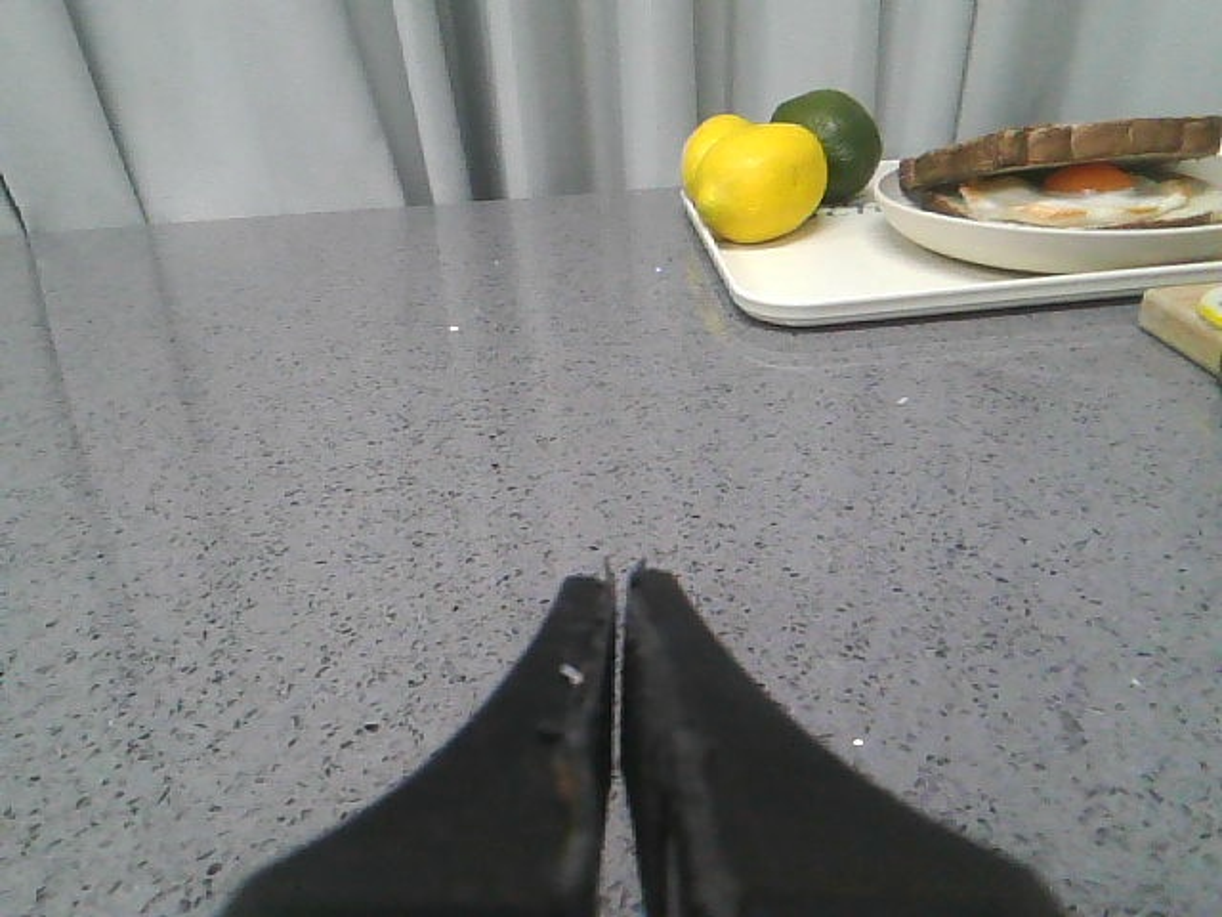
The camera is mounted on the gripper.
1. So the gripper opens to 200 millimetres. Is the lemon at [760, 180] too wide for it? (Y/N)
N
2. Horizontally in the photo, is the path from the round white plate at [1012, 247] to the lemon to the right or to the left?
left
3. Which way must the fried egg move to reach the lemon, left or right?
left
